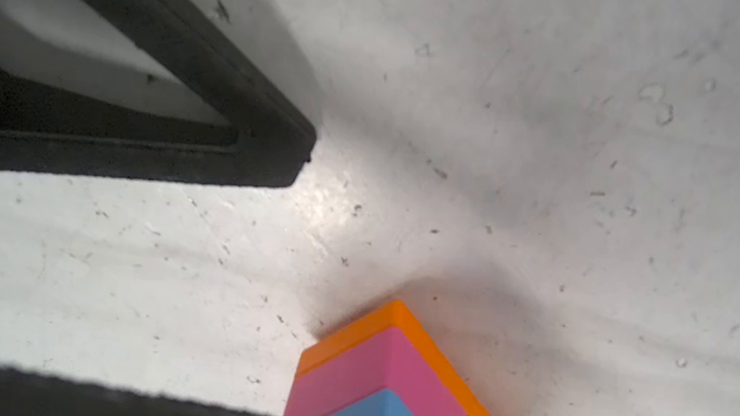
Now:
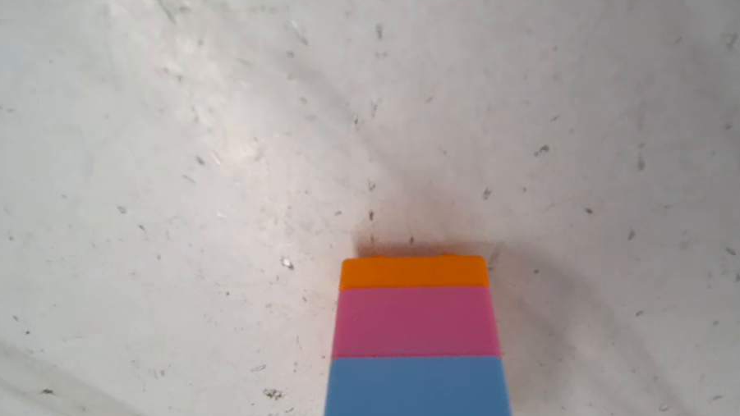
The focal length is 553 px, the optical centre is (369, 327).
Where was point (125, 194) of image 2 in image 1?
out of view
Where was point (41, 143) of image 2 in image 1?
out of view
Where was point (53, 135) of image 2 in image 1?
out of view
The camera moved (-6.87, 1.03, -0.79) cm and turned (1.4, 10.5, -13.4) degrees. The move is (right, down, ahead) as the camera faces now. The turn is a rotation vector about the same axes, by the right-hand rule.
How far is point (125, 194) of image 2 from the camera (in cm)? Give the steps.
Same point in image 1: out of view, so can't triangulate
Depth ≈ 13.7 cm
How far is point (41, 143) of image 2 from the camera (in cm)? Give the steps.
Same point in image 1: out of view, so can't triangulate
Depth ≈ 13.1 cm
